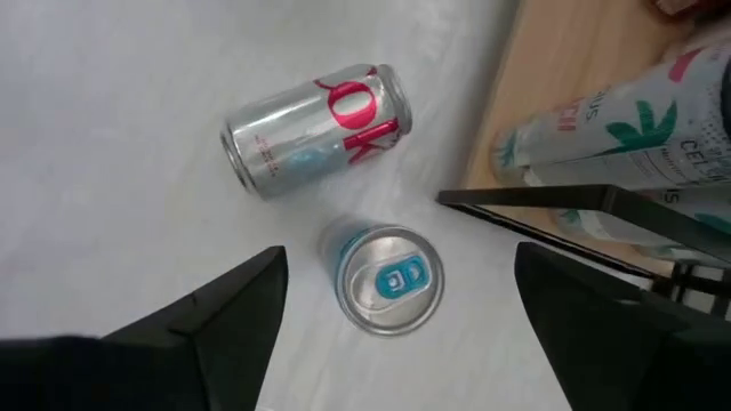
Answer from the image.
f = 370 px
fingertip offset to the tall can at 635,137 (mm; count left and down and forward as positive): (-111, -26, 70)
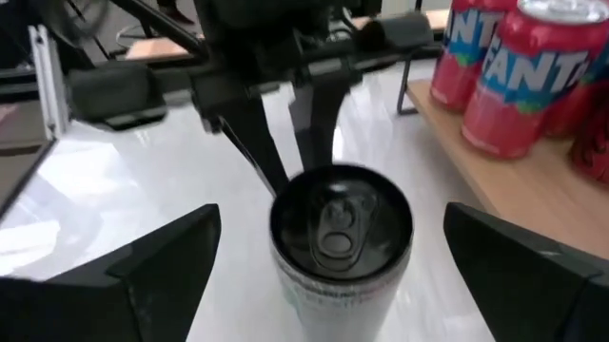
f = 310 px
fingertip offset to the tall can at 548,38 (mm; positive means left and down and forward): (-148, -67, 120)
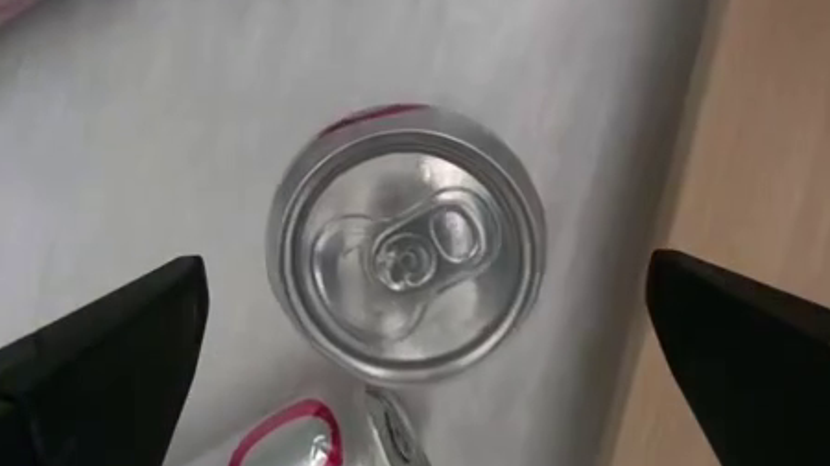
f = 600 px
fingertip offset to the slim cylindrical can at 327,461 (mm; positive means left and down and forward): (24, 96, 55)
